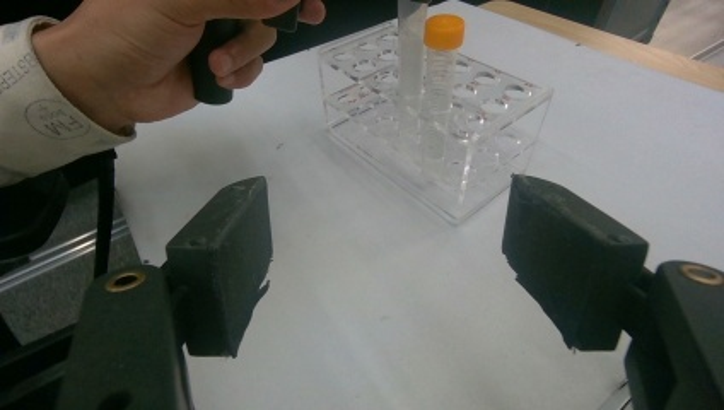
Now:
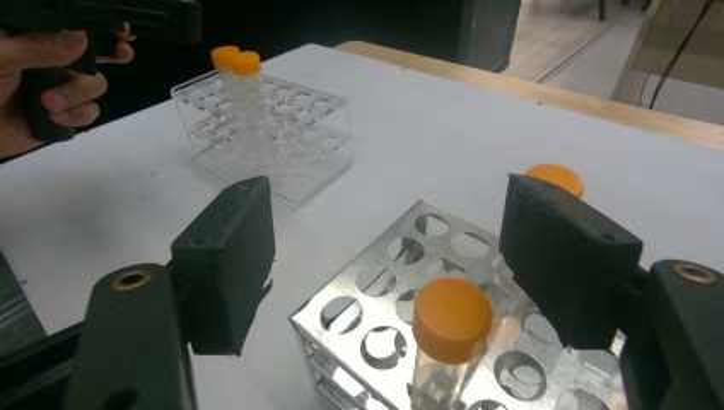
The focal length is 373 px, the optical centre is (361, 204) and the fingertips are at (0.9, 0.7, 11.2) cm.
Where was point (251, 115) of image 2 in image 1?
[426, 100]
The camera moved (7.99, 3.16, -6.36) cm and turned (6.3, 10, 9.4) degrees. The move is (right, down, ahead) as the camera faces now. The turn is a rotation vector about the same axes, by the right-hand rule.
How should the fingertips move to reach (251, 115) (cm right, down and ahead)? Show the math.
In image 1: (426, 100)
Lens distortion: small
Without the rotation = (426, 100) rotated by (-6.3, -10, -9.4) degrees = (346, 140)
Shift in x = 346 − 251 = 95 px
Pixels from centre = 346 − 361 = -15 px
Depth = (focal length × move right − pixels from centre × move ahead) / shift = (373 × 7.99 − (-15) × (-6.36)) / 95 = (2980.27 − 95.4) / 95 = 2884.87 / 95 = 30.4 cm
Right of the camera = (x − centre x) × depth / focal length = (251 − 361) × 30.4 / 373 = -9.0 cm
Down from the camera = (y − centre y) × depth / focal length = (115 − 204) × 30.4 / 373 = -7.3 cm
Offset = (right, down, depth) − fingertips = (-9.0, -7.3, 30.4) − (0.9, 0.7, 11.2) = (-9.9, -8.0, 19.2) cm
Is that point where the fingertips would close? no
